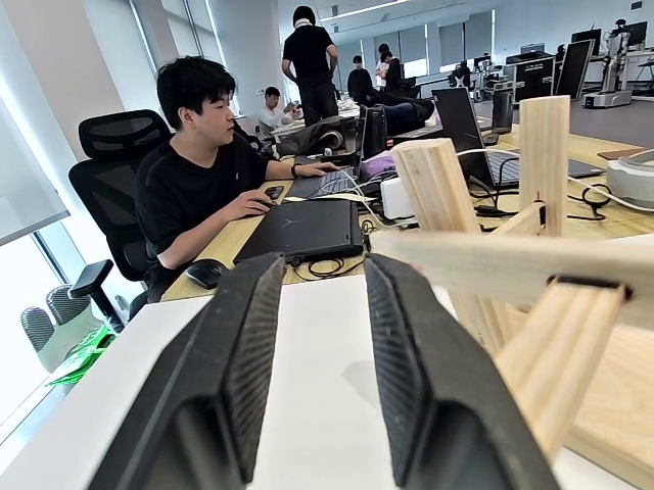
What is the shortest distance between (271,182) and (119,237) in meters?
0.63

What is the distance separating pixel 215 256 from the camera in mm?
724

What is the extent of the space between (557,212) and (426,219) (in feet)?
0.52

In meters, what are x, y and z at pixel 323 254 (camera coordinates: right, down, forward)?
(-0.003, 0.002, 0.588)

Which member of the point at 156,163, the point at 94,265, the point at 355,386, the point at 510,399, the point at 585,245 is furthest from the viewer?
the point at 94,265

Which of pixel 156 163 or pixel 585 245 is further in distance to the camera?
pixel 156 163

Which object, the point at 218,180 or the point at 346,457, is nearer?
the point at 346,457

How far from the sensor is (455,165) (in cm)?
19.8

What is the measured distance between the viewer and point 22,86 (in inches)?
44.68

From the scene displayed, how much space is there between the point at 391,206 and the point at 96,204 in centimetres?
115.8

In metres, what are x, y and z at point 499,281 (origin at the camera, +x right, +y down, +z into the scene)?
(0.093, 0.015, 0.166)

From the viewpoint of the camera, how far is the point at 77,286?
3.377 ft

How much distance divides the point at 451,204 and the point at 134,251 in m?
1.32

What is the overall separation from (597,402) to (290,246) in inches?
19.56

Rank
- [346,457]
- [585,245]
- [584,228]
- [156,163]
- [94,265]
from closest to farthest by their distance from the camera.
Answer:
1. [585,245]
2. [346,457]
3. [584,228]
4. [156,163]
5. [94,265]

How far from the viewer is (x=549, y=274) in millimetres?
141

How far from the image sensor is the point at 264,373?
0.07m

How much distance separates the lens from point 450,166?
0.644 feet

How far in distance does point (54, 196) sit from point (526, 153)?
1.83 meters

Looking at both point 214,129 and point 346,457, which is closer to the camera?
point 346,457

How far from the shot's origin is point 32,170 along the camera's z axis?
4.397ft

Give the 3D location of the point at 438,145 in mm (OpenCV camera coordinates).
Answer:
(71, -67, 193)

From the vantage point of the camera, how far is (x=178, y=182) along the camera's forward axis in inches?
37.46
